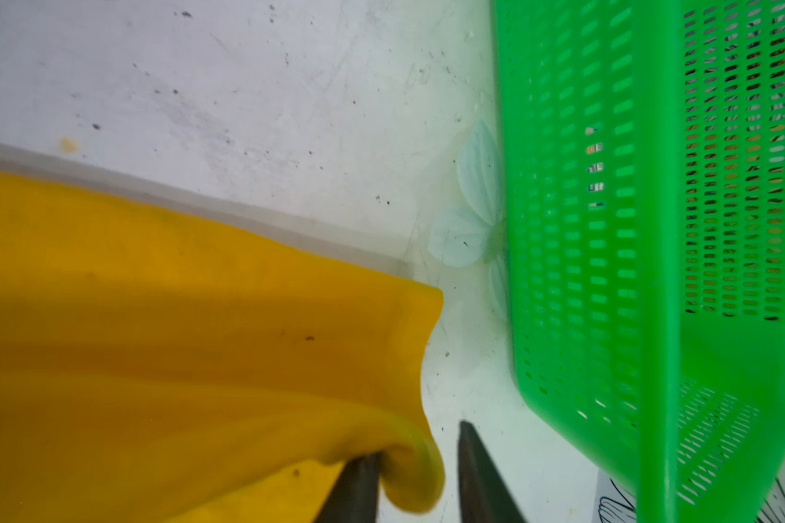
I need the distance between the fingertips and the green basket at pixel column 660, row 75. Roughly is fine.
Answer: 13 cm
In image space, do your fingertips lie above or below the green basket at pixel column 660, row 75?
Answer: below
